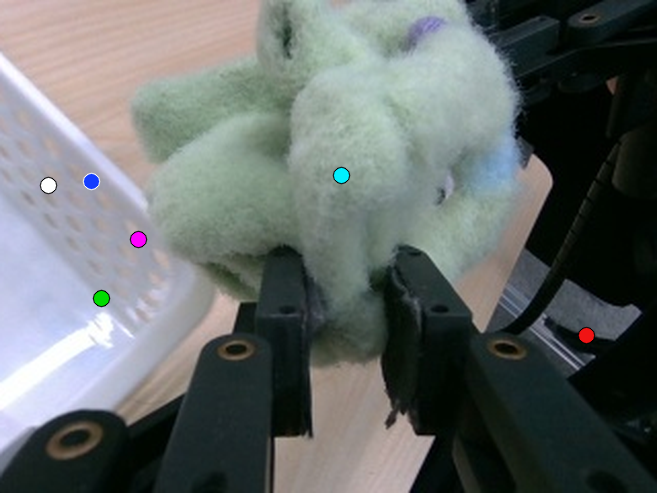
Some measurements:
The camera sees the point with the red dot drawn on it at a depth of 113.6 centimeters.
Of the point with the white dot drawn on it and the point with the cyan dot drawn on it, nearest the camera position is the point with the cyan dot drawn on it.
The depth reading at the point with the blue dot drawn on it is 15.4 centimeters.
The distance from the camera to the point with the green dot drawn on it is 20.2 centimeters.
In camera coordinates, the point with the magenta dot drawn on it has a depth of 15.6 centimeters.
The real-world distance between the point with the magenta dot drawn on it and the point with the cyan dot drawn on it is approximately 10.7 centimeters.
